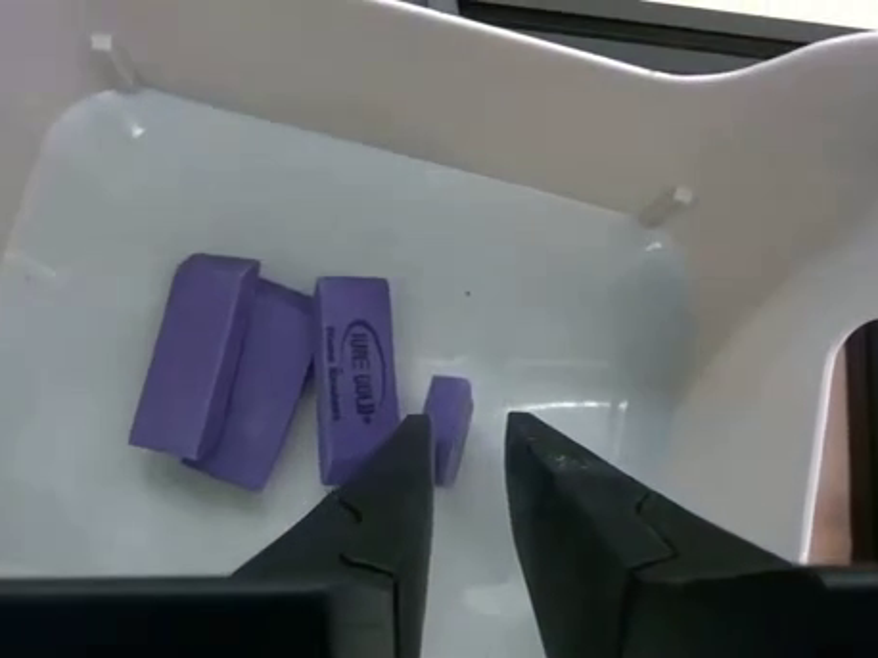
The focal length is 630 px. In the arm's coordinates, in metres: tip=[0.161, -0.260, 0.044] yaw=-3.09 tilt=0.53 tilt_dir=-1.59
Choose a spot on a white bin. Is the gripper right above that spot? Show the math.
White bin: pixel (769, 173)
Spot straight below the gripper: (455, 447)
Gap right in the image ≈ 0.064 m
Gap up in the image ≈ 0.057 m
Image right, in the arm's axes = (cos(yaw), sin(yaw)) = (cos(-3.09), sin(-3.09)) = (-0.999, -0.052)
Image up, in the arm's axes = (-sin(yaw), cos(yaw)) = (0.052, -0.999)
Move = gap right × image right + gap up × image up = 0.064 × (-0.999, -0.052) + 0.057 × (0.052, -0.999) = (-0.061, -0.060) m
Target = tip + move = (0.161, -0.260) + (-0.061, -0.060) = (0.100, -0.320) m
Distance to move = √((-0.061)² + (-0.060)²) = 0.086 m
Lined up (within 0.02 m)? 0.086 ≥ 0.02, so no
